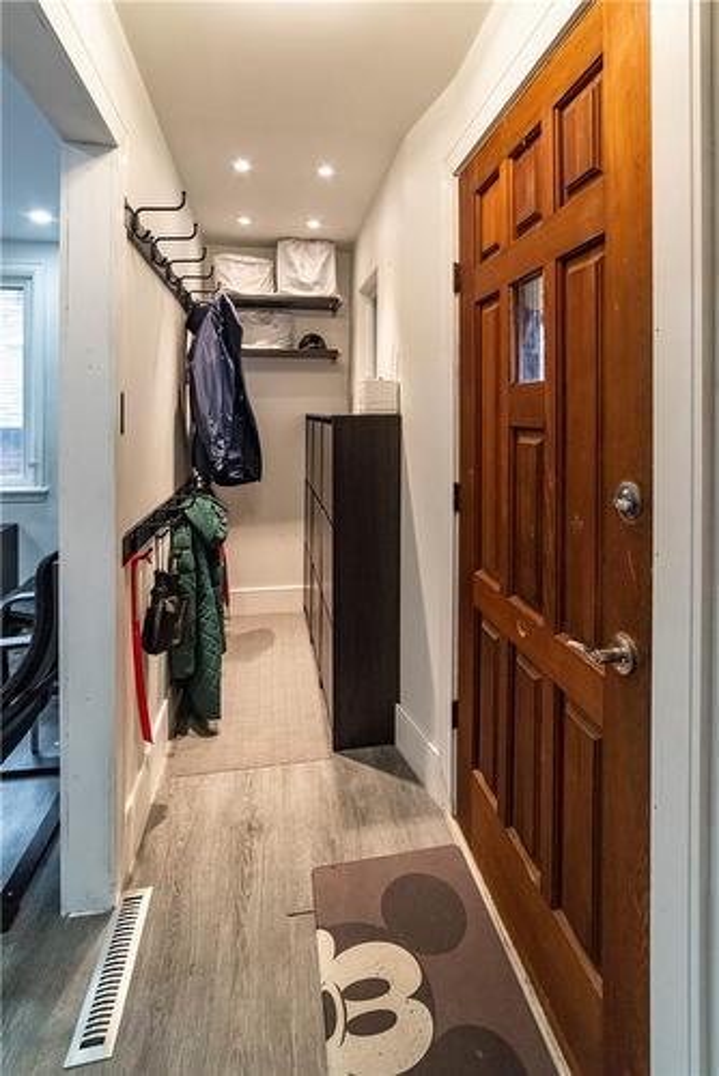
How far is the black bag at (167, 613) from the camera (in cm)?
205.3
